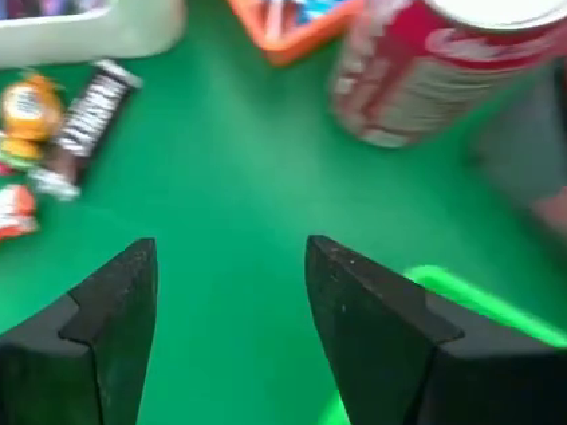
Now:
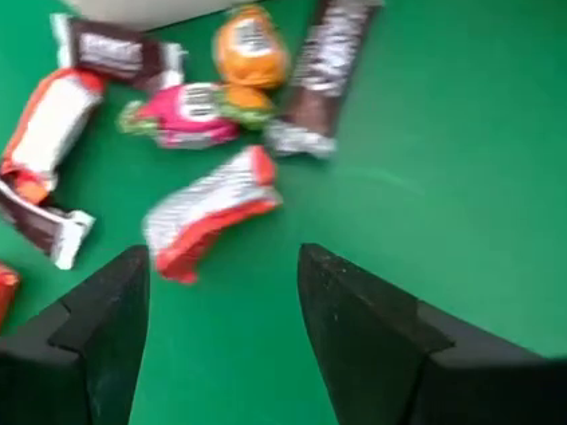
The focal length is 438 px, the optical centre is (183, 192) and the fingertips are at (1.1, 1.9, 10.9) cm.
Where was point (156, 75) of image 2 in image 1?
out of view
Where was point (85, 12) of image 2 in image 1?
out of view
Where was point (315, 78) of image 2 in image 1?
[69, 140]
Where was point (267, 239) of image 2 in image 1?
[25, 254]
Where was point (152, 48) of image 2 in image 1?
out of view
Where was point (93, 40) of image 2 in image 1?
out of view
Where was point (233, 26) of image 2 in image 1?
[14, 91]
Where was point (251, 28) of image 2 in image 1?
[26, 96]
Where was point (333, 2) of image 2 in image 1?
[97, 80]
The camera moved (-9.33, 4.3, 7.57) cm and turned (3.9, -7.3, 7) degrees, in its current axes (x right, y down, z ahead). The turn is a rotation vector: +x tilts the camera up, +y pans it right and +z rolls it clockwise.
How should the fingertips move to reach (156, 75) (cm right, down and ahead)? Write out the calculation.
Same point in image 1: out of view, so can't triangulate
Estimated depth ~ 21.7 cm
Right of the camera = (x - centre x) * depth / focal length = (156 - 183) * 21.7 / 438 = -1.3 cm
Down from the camera = (y - centre y) * depth / focal length = (75 - 192) * 21.7 / 438 = -5.8 cm
From the fingertips = (right, down, depth) - fingertips = (-1.3, -5.8, 21.7) - (1.1, 1.9, 10.9) = (-2.4, -7.7, 10.8) cm
Would closing now pinch that exact spot? no
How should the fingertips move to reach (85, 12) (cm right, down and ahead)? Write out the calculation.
Same point in image 1: out of view, so can't triangulate
Estimated depth ~ 21.8 cm
Right of the camera = (x - centre x) * depth / focal length = (85 - 183) * 21.8 / 438 = -4.9 cm
Down from the camera = (y - centre y) * depth / focal length = (12 - 192) * 21.8 / 438 = -9.0 cm
From the fingertips = (right, down, depth) - fingertips = (-4.9, -9.0, 21.8) - (1.1, 1.9, 10.9) = (-6.0, -10.9, 10.9) cm
Would closing now pinch that exact spot? no
